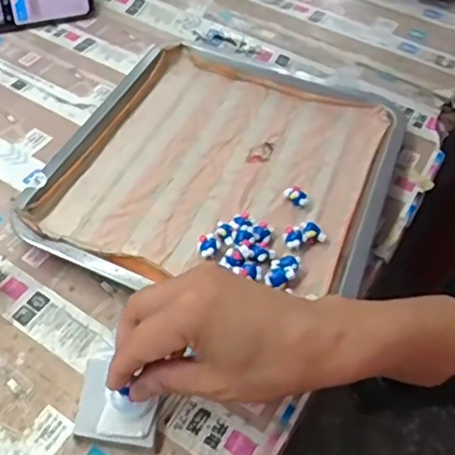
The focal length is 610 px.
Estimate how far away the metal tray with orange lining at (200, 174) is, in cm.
54.2
